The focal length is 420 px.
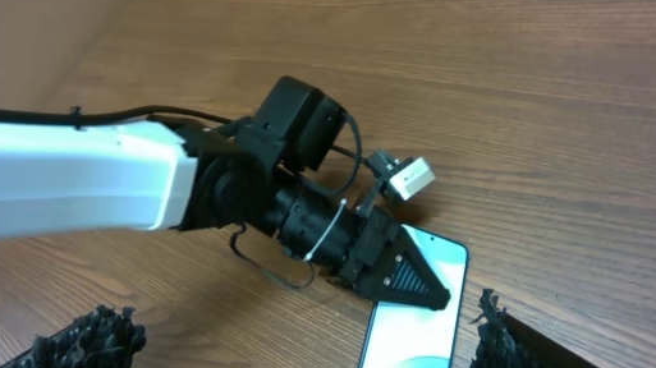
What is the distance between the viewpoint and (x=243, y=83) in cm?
61.5

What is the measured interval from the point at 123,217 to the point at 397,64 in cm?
41.3

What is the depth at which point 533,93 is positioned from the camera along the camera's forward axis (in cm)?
46.1

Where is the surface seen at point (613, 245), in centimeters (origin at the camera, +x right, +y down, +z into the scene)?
(24.3, 5.3, 36.4)

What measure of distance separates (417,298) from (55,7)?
0.838 metres

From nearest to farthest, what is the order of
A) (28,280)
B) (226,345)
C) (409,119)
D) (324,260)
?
(324,260), (226,345), (409,119), (28,280)

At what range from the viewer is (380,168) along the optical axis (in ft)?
1.211

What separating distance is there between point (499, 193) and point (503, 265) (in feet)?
0.239

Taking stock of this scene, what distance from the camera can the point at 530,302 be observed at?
0.362 meters

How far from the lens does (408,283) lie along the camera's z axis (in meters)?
0.341

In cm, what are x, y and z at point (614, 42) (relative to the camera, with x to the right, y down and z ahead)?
(31.2, -15.4, 46.2)

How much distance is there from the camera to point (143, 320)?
466 millimetres

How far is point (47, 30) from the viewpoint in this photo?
75.3 cm

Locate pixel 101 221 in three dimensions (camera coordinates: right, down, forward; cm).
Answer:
(-12.4, 2.1, 22.0)

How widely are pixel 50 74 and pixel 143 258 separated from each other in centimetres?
51.0

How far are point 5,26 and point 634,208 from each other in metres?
0.943

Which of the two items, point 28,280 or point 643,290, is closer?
point 643,290

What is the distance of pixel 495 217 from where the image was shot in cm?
40.7

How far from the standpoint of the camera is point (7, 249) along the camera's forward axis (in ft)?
1.956

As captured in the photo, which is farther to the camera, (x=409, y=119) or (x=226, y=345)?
(x=409, y=119)

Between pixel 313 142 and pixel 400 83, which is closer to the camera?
pixel 313 142

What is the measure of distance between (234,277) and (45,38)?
646mm

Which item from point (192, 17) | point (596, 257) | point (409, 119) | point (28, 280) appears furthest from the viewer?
point (192, 17)
